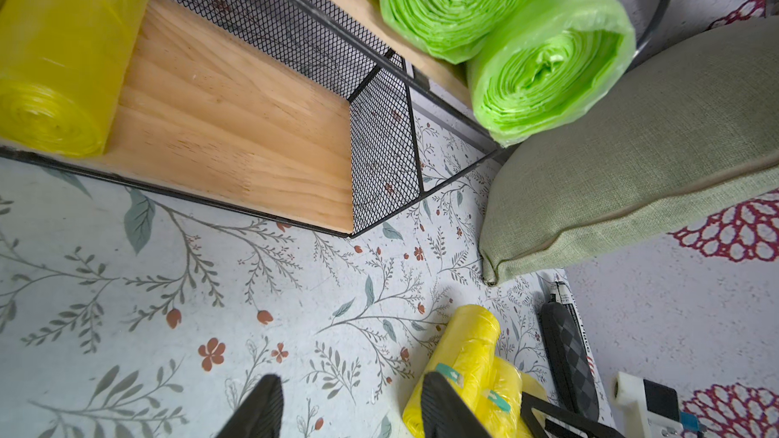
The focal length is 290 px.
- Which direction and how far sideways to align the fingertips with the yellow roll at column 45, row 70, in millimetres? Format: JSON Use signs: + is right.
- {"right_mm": -139}
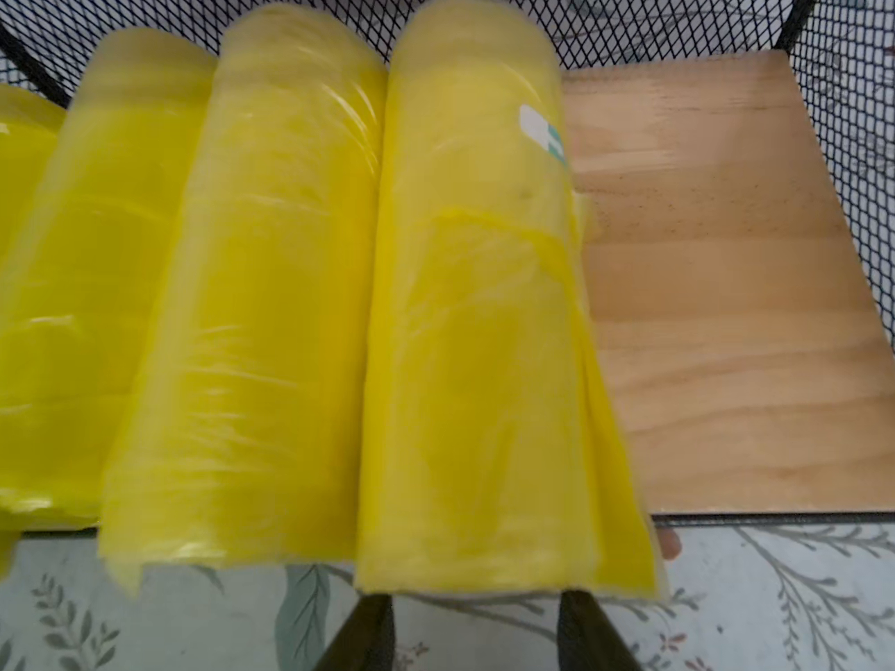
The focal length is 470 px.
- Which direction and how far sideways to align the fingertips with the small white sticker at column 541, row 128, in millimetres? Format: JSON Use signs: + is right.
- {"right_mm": 12}
